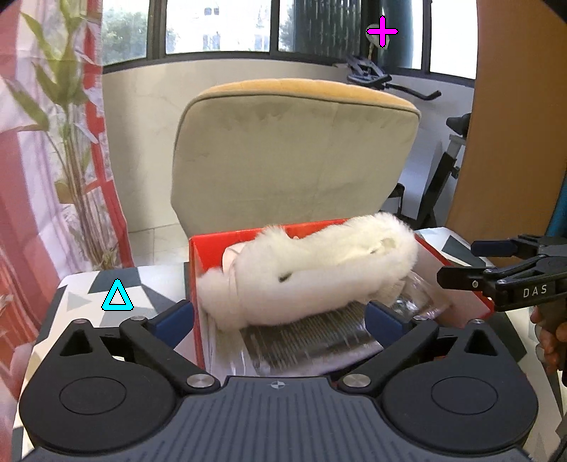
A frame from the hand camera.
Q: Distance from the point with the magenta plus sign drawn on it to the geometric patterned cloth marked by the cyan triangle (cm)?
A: That's roughly 203.8 cm.
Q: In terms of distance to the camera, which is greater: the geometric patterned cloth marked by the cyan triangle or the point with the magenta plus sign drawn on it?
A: It's the point with the magenta plus sign drawn on it.
